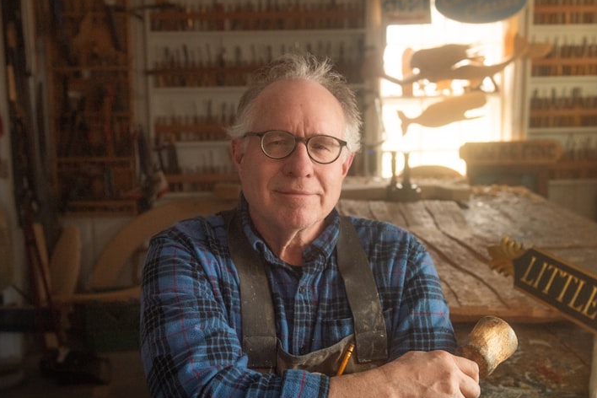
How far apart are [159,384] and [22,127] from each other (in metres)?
4.00

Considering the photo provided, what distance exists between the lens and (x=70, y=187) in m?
5.56

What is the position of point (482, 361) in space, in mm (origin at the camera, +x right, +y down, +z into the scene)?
(386, 340, 1345)

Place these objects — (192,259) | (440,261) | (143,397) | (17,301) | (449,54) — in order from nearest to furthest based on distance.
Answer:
(192,259) → (440,261) → (449,54) → (143,397) → (17,301)

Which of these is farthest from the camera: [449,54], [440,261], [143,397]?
[143,397]

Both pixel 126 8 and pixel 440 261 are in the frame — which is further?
pixel 126 8

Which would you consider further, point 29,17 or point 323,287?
point 29,17

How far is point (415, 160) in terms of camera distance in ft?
20.1

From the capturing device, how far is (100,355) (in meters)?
4.82

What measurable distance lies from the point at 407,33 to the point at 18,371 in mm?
4291

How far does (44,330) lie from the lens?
4.61m

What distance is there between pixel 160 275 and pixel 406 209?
2.28m

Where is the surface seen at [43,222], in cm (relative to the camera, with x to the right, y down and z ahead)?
(-213, 19, 530)

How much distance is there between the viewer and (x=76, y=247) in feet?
17.1

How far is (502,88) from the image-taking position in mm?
5957

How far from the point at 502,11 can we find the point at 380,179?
187cm

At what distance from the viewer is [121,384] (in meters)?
4.43

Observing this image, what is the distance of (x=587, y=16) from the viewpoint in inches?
224

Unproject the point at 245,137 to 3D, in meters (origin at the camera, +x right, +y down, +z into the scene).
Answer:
(-0.12, -0.15, 1.50)

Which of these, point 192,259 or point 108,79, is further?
point 108,79

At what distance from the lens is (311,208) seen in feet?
4.84

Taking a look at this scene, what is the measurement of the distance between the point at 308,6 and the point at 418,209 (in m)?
2.80

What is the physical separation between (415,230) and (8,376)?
315cm
